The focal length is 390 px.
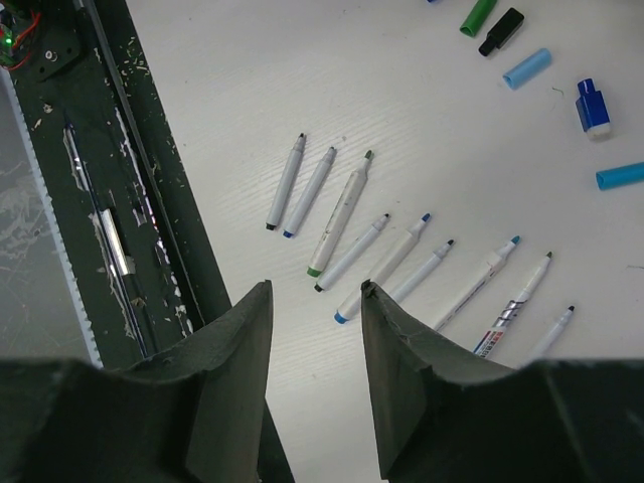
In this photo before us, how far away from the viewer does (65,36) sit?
0.40 metres

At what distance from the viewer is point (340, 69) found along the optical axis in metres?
0.33

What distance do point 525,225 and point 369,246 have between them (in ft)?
0.38

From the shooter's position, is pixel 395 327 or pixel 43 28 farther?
pixel 43 28

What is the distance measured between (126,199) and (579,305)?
1.321ft

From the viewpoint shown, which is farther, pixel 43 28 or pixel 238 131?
pixel 43 28

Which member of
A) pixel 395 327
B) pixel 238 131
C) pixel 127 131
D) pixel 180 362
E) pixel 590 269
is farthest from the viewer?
pixel 127 131

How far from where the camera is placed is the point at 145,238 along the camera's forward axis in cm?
38.2

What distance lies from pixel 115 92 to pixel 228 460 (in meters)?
0.42

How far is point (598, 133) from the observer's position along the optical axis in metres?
0.26

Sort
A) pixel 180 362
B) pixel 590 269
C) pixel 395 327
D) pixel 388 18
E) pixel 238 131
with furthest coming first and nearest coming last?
pixel 238 131, pixel 388 18, pixel 590 269, pixel 395 327, pixel 180 362

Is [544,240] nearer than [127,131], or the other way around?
[544,240]

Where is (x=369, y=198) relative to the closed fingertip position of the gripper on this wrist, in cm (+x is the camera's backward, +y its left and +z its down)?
(-16.9, -4.0, -5.2)

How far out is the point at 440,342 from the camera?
0.09 m

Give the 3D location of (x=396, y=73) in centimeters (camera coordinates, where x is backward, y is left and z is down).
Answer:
(-31.2, -6.0, -13.5)

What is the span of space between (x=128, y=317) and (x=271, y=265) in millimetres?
161

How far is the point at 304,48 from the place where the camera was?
33.4 cm

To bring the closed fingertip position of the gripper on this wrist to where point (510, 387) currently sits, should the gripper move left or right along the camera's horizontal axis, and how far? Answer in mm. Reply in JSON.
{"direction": "right", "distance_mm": 21}

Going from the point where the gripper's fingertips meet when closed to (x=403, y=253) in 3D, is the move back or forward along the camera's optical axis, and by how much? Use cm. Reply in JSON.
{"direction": "forward", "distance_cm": 15.6}

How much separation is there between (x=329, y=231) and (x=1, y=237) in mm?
382

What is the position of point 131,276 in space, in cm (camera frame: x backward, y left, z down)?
(-38.6, 18.8, 3.3)

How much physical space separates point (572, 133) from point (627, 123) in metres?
0.03

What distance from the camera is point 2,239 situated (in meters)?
0.43

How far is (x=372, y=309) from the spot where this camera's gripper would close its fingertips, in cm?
3.7

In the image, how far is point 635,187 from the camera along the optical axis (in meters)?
0.27

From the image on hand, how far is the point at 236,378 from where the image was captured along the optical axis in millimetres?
80

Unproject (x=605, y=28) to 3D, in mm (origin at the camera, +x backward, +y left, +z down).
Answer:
(-270, -197, -149)
